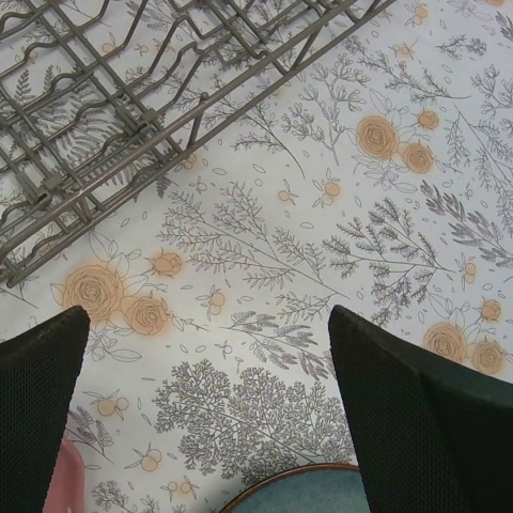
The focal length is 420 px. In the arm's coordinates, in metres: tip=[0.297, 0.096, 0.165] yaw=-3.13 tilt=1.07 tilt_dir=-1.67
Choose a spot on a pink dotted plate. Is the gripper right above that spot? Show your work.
Pink dotted plate: pixel (66, 488)
Spot straight below the gripper: (169, 328)
Error right in the picture ≈ -0.062 m
Error up in the picture ≈ -0.098 m
Picture right, in the arm's axes = (cos(yaw), sin(yaw)) = (cos(-3.13), sin(-3.13)) = (-1.000, -0.012)
Picture up, in the arm's axes = (-sin(yaw), cos(yaw)) = (0.012, -1.000)
Move = error right * picture right + error up * picture up = -0.062 * (-1.000, -0.012) + (-0.098) * (0.012, -1.000) = (0.061, 0.099) m
New position = tip + move = (0.297, 0.096) + (0.061, 0.099) = (0.358, 0.195) m
Length of the move = sqrt(0.061^2 + 0.099^2) = 0.116 m
Lined up (within 0.02 m)? 0.116 >= 0.02, so no
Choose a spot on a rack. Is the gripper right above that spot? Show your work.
Rack: pixel (64, 152)
Spot straight below the gripper: (169, 328)
Error right in the picture ≈ -0.078 m
Error up in the picture ≈ 0.125 m
Picture right, in the arm's axes = (cos(yaw), sin(yaw)) = (cos(-3.13), sin(-3.13)) = (-1.000, -0.012)
Picture up, in the arm's axes = (-sin(yaw), cos(yaw)) = (0.012, -1.000)
Move = error right * picture right + error up * picture up = -0.078 * (-1.000, -0.012) + 0.125 * (0.012, -1.000) = (0.080, -0.124) m
New position = tip + move = (0.297, 0.096) + (0.080, -0.124) = (0.377, -0.028) m
Length of the move = sqrt(0.080^2 + (-0.124)^2) = 0.148 m
Lined up (within 0.02 m)? 0.148 >= 0.02, so no
